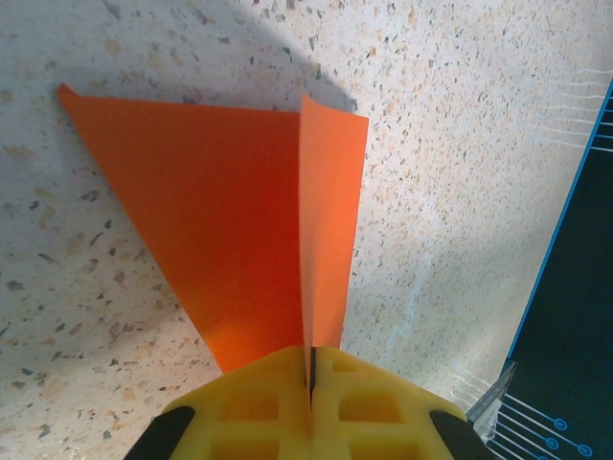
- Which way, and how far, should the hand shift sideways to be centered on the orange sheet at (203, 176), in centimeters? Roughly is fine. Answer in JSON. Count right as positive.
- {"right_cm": -3}
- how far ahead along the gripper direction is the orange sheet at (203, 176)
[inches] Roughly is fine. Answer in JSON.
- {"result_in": 1}
